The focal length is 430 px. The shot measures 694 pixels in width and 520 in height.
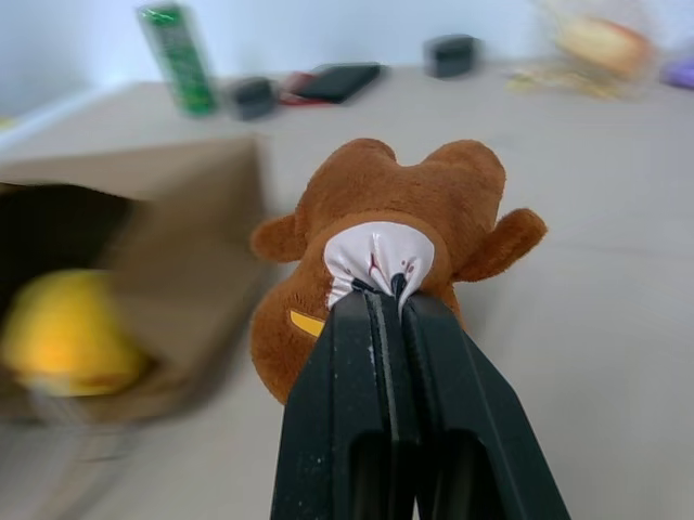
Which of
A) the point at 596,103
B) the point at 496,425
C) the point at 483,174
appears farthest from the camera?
the point at 596,103

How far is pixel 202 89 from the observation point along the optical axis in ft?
1.999

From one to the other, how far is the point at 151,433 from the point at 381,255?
0.636 feet

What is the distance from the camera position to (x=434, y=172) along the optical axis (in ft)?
0.447

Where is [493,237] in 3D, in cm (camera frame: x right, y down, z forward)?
(5.0, -0.8, 14.2)

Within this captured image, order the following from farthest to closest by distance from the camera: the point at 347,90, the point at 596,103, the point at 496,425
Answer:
1. the point at 347,90
2. the point at 596,103
3. the point at 496,425

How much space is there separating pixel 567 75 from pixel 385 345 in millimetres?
499

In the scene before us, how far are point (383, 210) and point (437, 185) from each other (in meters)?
0.023

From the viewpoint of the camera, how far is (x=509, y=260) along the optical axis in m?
0.145

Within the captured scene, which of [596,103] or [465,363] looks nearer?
[465,363]

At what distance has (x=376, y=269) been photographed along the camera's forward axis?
9.7 centimetres

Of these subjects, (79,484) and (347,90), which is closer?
(79,484)

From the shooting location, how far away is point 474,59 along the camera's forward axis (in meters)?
0.552

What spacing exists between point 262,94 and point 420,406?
58.0cm

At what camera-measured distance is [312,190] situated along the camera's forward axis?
0.151 metres

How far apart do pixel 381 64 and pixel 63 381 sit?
0.598 metres

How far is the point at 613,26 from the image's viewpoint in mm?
408

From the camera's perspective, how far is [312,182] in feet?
0.503

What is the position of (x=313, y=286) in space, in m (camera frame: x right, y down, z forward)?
(-0.007, 0.007, 0.112)

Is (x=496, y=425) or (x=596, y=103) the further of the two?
(x=596, y=103)

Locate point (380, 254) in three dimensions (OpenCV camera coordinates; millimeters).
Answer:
(9, -2, 100)

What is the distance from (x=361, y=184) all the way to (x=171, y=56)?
1.861 ft

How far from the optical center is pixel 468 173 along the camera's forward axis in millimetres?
143
